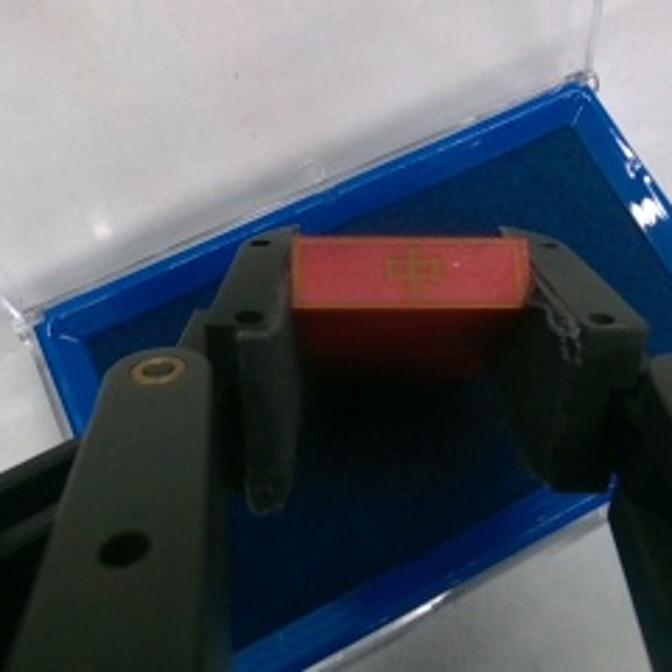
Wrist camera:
Sliding the blue tray @ <418, 502> over to the red block @ <407, 301> would move it in the image in this vertical direction: up.
The side of the image the case @ <96, 135> must move toward to reach the blue tray @ <418, 502> is the right.
The side of the image the red block @ <407, 301> must move toward to reach the case @ <96, 135> is the left.
The red block @ <407, 301> is the target; the vertical direction the case @ <96, 135> needs to travel in the image is down.
Relative to the case @ <96, 135>, the red block @ <407, 301> in camera depth is closer.
